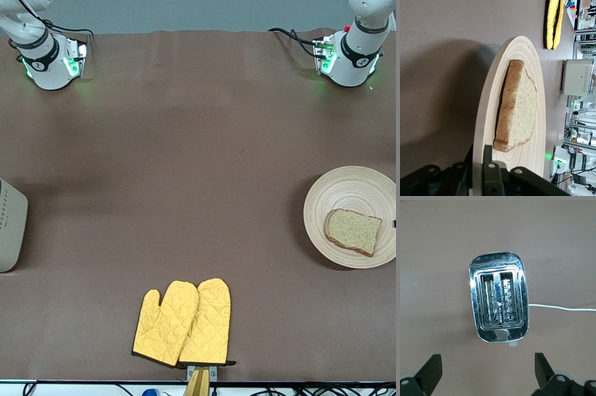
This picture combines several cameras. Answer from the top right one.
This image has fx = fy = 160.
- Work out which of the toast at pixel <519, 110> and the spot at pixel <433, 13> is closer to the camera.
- the spot at pixel <433, 13>
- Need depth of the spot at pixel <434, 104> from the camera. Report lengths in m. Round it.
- roughly 0.17 m
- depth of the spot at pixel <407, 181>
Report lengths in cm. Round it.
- roughly 10 cm
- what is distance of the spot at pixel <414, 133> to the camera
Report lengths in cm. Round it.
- roughly 15 cm
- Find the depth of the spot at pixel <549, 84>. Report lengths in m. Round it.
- roughly 0.75 m
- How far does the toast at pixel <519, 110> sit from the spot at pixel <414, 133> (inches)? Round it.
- roughly 5 in
